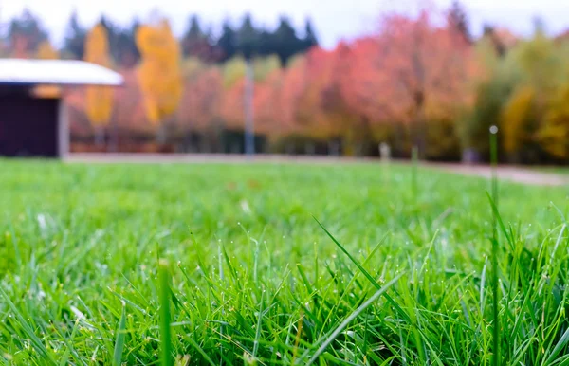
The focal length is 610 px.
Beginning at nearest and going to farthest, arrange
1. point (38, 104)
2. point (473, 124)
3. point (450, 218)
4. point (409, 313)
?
point (409, 313) → point (450, 218) → point (38, 104) → point (473, 124)

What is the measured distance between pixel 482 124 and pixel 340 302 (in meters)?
29.9

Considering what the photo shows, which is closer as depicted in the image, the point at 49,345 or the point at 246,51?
the point at 49,345

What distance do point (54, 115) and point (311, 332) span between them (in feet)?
61.1

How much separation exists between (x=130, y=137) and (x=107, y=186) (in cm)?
4595

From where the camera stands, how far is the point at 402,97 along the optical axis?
83.2ft

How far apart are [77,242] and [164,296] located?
181 cm

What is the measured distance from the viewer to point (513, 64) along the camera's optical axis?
1184 inches

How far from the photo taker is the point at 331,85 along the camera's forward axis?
1330 inches

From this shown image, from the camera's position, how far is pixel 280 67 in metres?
49.2

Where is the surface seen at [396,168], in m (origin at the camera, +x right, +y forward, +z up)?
(2.78, 14.98, 0.36)

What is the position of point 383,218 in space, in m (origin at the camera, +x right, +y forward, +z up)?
(0.48, 2.92, -0.17)

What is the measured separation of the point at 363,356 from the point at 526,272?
49 cm

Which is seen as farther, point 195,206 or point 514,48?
point 514,48

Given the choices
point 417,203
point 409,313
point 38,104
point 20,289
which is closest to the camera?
point 409,313

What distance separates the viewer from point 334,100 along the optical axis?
111 feet

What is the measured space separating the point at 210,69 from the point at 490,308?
45.7 meters

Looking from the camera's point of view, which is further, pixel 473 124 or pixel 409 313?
pixel 473 124

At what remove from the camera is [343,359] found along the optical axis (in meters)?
0.86

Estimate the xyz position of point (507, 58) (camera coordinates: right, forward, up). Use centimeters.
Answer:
(1144, 3103, 639)

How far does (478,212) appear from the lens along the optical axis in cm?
294

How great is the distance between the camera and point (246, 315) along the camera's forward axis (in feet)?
3.17

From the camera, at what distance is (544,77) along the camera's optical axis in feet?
89.9
